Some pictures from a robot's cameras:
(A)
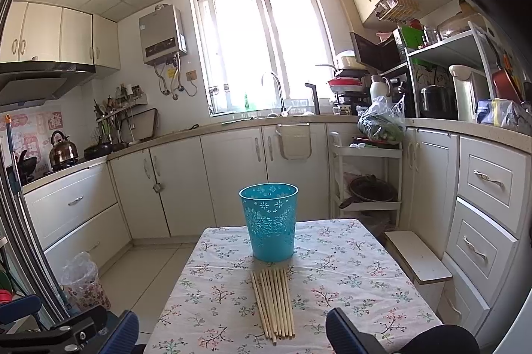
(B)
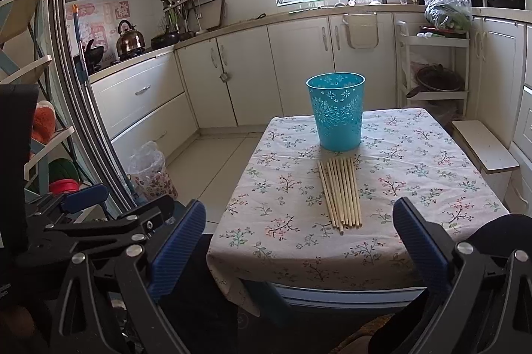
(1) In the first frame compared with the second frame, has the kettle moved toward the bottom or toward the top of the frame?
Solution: toward the bottom
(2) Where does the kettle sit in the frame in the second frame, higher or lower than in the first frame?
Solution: higher
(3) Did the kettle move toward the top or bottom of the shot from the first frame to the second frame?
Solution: top
